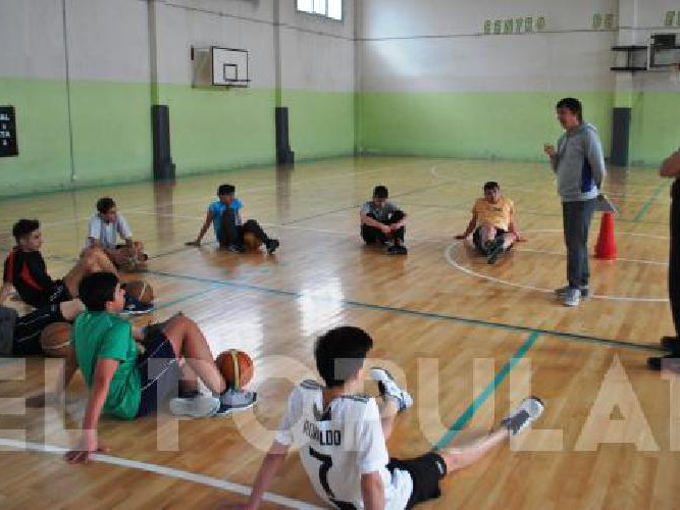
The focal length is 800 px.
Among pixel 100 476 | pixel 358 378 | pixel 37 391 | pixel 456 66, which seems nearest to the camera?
pixel 358 378

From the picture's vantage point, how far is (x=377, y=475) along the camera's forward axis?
2789 millimetres

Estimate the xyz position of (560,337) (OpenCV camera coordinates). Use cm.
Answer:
(153, 57, 557)

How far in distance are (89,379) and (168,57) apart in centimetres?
1410

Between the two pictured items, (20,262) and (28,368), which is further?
(20,262)

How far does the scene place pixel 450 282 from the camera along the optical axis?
287 inches

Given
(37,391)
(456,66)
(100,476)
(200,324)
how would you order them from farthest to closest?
(456,66)
(200,324)
(37,391)
(100,476)

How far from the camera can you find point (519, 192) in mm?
14739

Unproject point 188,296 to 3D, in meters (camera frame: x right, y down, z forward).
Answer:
(-1.27, 0.35, 6.77)

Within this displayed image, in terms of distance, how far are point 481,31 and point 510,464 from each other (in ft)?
65.9

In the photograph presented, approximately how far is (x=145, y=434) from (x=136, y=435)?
0.04 metres

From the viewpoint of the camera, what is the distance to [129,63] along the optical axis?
16.2 metres

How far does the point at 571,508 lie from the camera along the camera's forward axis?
10.7ft

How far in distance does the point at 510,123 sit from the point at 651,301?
16534 millimetres

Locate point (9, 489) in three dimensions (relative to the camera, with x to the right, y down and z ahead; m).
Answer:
(-1.42, 1.00, 3.48)

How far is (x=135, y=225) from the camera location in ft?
34.8

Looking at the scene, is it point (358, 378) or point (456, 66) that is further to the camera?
point (456, 66)

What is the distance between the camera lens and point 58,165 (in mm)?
14773

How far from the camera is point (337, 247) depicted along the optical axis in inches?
354

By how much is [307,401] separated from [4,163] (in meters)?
12.3

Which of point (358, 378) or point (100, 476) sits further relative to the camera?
point (100, 476)

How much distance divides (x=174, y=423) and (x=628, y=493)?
221 cm

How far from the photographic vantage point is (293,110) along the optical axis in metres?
21.3
